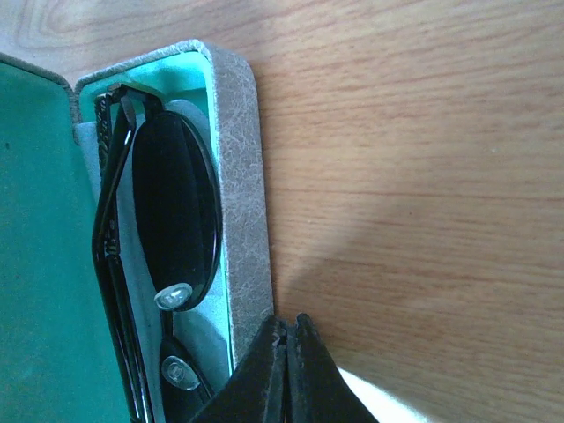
What is the distance between the camera and the spot at pixel (470,116)?
=> 63 mm
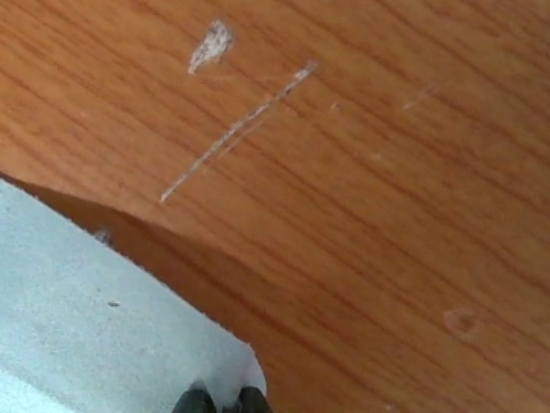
What is the distance between the camera and the spot at pixel (485,78)?
=> 84 mm
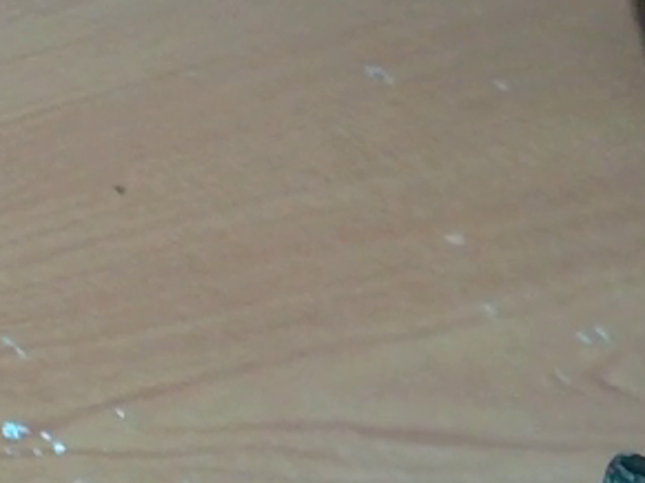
What is the distance between the camera and the spot at pixel (142,442)?
=> 246 mm
